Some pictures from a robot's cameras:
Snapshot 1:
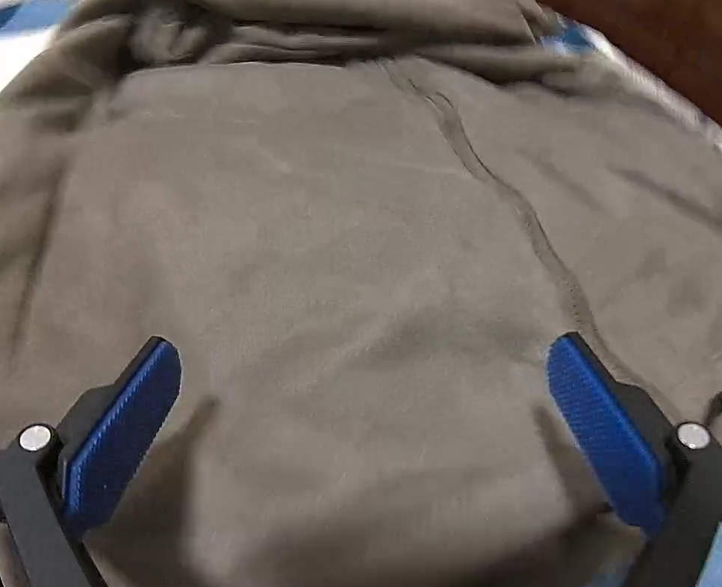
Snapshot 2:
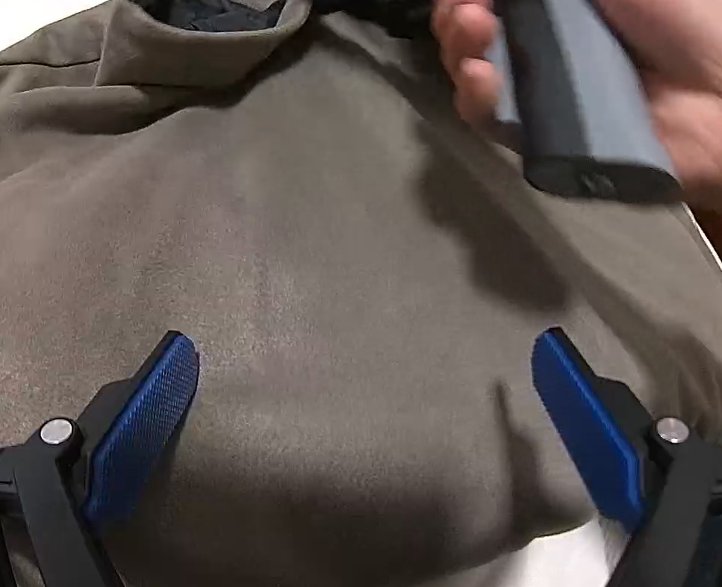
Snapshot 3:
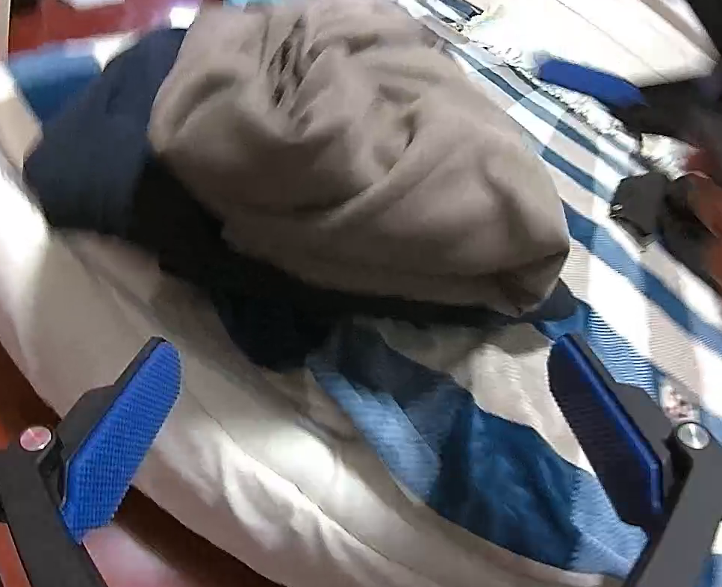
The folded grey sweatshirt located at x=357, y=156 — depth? 21.6 cm.
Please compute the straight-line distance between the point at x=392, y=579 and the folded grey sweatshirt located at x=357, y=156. 33.6 cm.
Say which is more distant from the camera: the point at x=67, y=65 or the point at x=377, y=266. The point at x=67, y=65.
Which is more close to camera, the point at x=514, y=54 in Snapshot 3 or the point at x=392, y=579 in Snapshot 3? The point at x=392, y=579 in Snapshot 3.
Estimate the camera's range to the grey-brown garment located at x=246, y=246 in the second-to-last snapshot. 15.1 cm.
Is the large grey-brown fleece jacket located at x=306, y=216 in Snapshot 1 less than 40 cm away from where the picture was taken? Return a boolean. True
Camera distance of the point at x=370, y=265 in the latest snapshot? 26.4 cm.
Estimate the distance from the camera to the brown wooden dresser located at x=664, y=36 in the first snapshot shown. 71.1 cm.
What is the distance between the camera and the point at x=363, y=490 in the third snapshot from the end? 11.1 cm.
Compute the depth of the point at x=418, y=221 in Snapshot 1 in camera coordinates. 19.1 cm.
